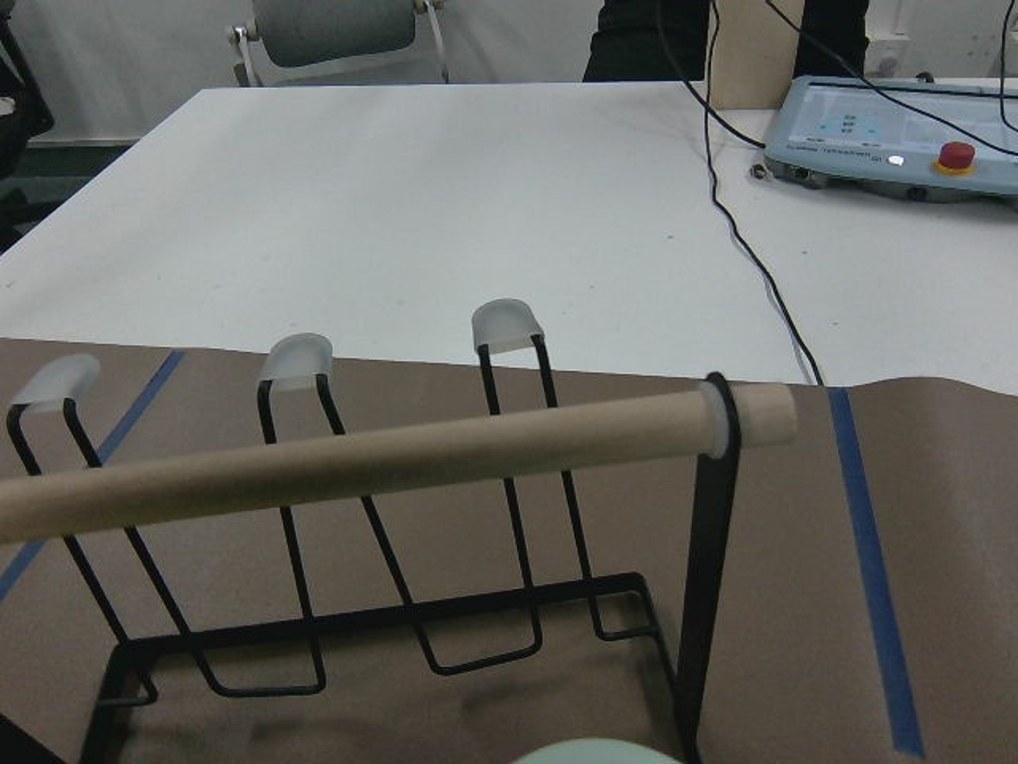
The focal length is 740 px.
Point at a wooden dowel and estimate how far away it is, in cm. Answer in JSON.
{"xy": [400, 462], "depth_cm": 15.8}
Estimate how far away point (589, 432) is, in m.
0.158
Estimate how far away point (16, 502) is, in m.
0.157
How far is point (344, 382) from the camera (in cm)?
44.4
